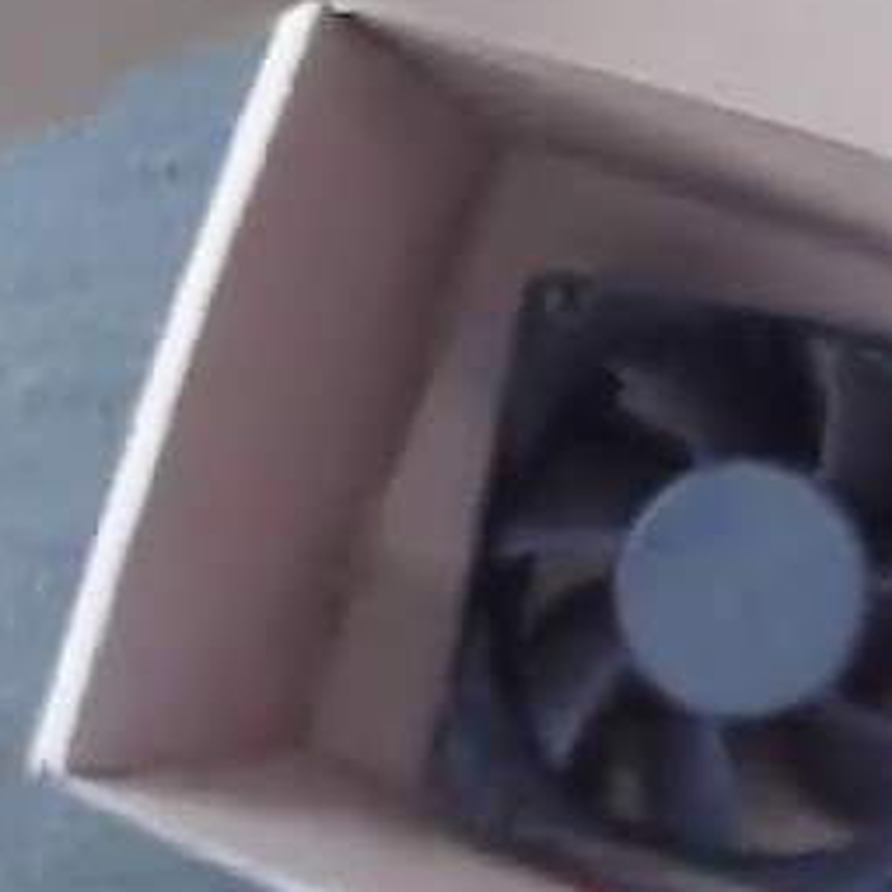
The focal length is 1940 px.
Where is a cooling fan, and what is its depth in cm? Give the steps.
Position in the image: (760, 540)
Endpoints: (697, 869), (804, 319)
Span in pixels = √((804 - 697)² + (869 - 319)²) = 560 px
Real span ≈ 9.4 cm
Distance from the camera = focal length × real span / span in pixels = 1940 × 9.4 / 560 = 32.6 cm
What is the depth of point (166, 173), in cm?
37.4
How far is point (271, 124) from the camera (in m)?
0.266
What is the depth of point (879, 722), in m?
0.314
